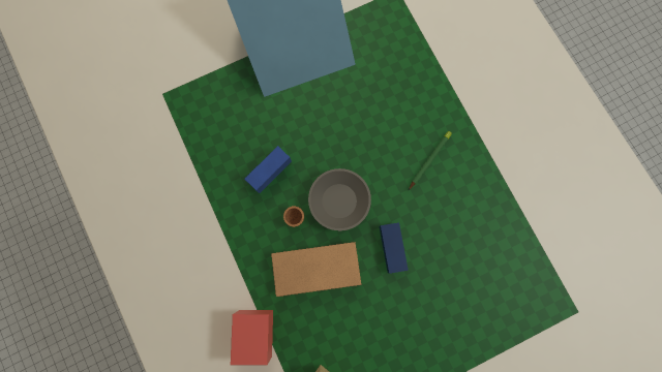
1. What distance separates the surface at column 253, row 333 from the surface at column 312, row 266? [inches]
4.8 in
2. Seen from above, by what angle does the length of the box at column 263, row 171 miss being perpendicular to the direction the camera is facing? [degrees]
46°
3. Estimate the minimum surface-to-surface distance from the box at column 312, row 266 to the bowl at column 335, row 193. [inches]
0.8 in
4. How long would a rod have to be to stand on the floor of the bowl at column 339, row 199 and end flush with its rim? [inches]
0.8 in
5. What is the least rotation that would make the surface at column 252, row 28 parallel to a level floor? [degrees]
45°
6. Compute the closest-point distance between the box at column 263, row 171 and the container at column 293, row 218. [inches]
2.0 in
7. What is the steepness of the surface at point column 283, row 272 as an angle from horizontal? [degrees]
0°
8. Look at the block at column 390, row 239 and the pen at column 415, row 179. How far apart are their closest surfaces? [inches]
2.1 in
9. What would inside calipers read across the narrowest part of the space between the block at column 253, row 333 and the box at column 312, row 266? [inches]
0.9 in
